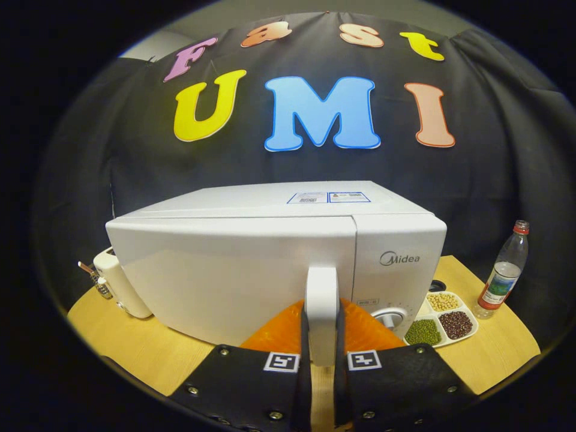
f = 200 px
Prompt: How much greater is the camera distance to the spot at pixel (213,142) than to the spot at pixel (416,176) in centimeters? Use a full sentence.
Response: Along the optical axis, the spot at pixel (213,142) is offset behind the spot at pixel (416,176) by 9.5 cm.

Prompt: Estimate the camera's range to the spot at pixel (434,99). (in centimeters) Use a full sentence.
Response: Seen from the camera, the spot at pixel (434,99) lies at a depth of 39.7 cm.

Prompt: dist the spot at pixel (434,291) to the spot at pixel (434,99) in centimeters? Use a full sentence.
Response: Going straight from the spot at pixel (434,291) to the spot at pixel (434,99) covers 66.8 cm.

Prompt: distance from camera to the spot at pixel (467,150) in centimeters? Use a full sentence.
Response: From the lens, the spot at pixel (467,150) is about 40.6 cm away.

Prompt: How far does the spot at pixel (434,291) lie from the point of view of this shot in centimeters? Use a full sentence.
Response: The estimated depth of the spot at pixel (434,291) from the camera is 28.8 cm.

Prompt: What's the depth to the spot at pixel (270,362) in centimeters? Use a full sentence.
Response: From the lens, the spot at pixel (270,362) is about 6.1 cm away.

